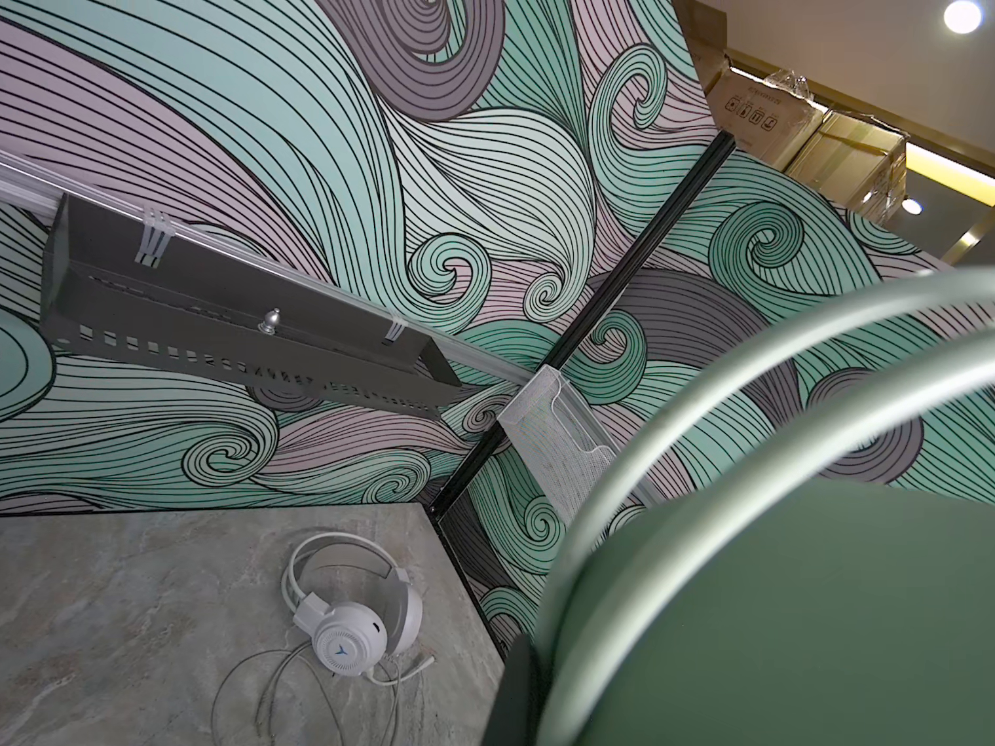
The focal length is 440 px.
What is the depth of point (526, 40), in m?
0.530
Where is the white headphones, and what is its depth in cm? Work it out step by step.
Location: (356, 634)
Opposite edges: (299, 627), (400, 568)
Apparent span = √((400 - 299)² + (627 - 568)²) = 117 px
Real span ≈ 17.2 cm
Distance from the camera = focal length · real span / apparent span = 440 · 17.2 / 117 = 64.7 cm
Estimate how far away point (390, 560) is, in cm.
76.8
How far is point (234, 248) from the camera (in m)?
0.480
